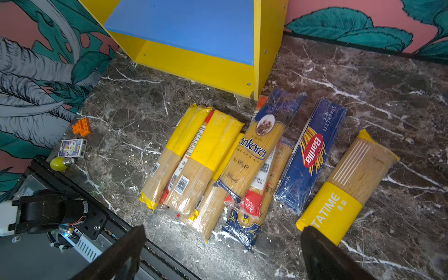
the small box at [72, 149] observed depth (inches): 21.3
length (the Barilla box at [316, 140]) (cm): 26.6
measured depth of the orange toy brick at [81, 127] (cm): 56.4
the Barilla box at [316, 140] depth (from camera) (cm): 37.0
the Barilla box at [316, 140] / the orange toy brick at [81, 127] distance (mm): 754
